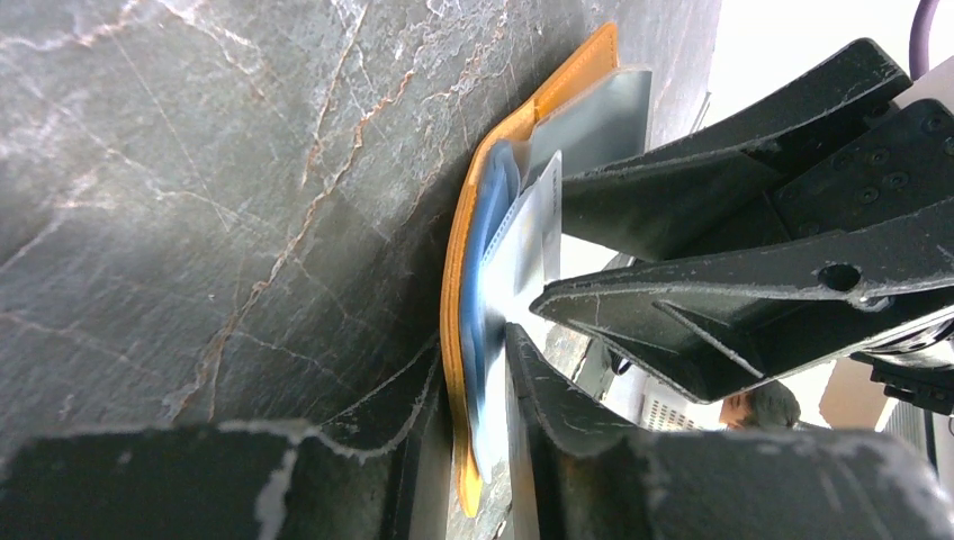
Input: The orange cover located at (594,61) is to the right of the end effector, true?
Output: yep
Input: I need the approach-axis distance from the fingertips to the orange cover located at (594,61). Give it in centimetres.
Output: 10.5 centimetres
